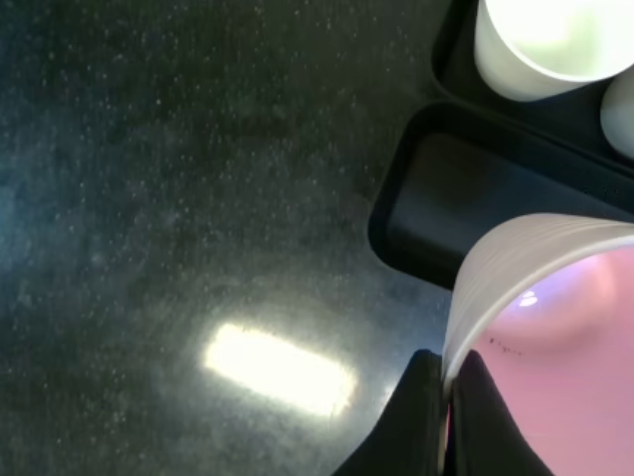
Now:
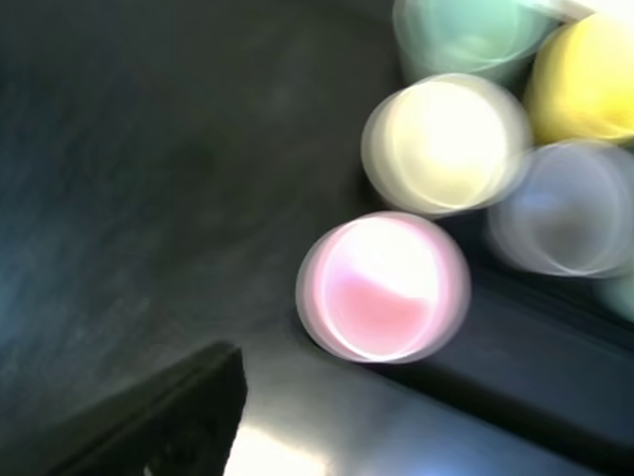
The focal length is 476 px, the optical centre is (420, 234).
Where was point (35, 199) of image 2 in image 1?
[32, 96]
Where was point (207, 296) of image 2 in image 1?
[253, 207]
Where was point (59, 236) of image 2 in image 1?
[68, 141]
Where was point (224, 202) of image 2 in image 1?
[263, 93]
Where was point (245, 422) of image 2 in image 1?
[311, 348]
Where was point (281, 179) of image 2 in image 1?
[330, 61]
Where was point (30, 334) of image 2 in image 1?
[53, 258]
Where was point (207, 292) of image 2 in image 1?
[253, 202]
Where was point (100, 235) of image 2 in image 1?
[117, 138]
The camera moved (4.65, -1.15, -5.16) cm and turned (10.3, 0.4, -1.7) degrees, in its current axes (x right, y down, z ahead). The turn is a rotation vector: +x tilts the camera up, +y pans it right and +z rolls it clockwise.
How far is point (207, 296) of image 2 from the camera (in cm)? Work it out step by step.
Same point in image 1: (253, 207)
Lens distortion: small
Corrected for the turn = (253, 207) rotated by (-10.3, -0.4, 1.7) degrees = (248, 288)
Disparity in x = 248 − 207 = 41 px
Pixels from centre = 248 − 420 = -172 px
Depth = (focal length × move right − pixels from centre × move ahead) / disparity = (476 × 4.65 − (-172) × (-5.16)) / 41 = (2213.4 − 887.52) / 41 = 1325.88 / 41 = 32.3 cm
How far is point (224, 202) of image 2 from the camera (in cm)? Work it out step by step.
Same point in image 1: (263, 93)
Lens distortion: small
Corrected for the turn = (263, 93) rotated by (-10.3, -0.4, 1.7) degrees = (268, 178)
Disparity in x = 268 − 224 = 44 px
Pixels from centre = 268 − 420 = -152 px
Depth = (focal length × move right − pixels from centre × move ahead) / disparity = (476 × 4.65 − (-152) × (-5.16)) / 44 = (2213.4 − 784.32) / 44 = 1429.08 / 44 = 32.5 cm
